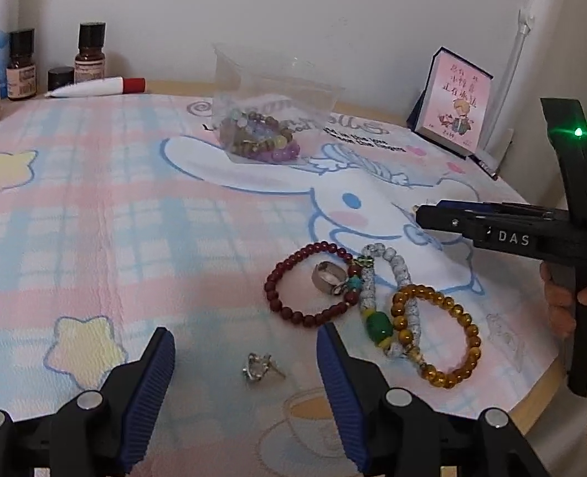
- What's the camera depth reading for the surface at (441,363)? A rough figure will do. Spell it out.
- One hundred sixty-two millimetres.
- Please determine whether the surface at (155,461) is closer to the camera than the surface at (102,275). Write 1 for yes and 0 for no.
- 1
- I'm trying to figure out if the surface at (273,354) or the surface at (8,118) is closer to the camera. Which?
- The surface at (273,354).
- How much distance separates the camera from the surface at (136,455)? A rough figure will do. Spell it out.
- Sixty-two millimetres.
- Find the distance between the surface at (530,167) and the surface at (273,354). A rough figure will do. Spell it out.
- Seven hundred fifty-two millimetres.
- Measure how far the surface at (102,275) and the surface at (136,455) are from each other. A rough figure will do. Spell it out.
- Ninety-nine millimetres.
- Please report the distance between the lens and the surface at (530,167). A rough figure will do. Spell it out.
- Six hundred fourteen millimetres.
